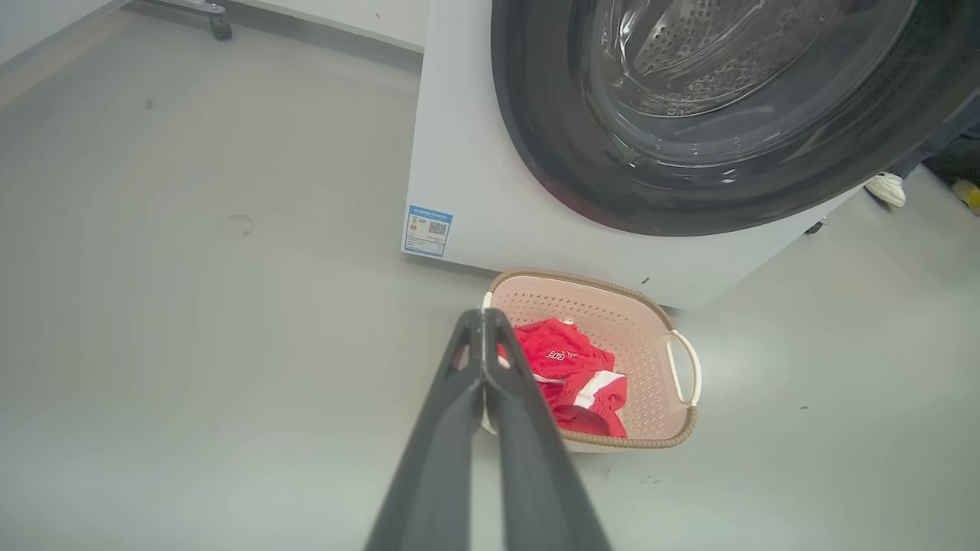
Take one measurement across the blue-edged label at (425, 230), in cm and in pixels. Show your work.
Physical span ≈ 6.8 cm
Edges: (406, 227), (447, 235)
Span in the image = √((447 − 406)² + (235 − 227)²) = 42 px
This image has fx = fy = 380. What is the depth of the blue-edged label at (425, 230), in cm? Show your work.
Depth = focal length × physical span ÷ span in the image = 380 × 6.8 ÷ 42 = 61.5 cm
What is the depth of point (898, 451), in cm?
75.0
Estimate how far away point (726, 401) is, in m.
0.710
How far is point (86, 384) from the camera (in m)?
0.452
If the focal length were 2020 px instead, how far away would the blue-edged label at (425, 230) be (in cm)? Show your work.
Depth = focal length × physical span ÷ span in the image = 2020 × 6.8 ÷ 42 = 327.0 cm
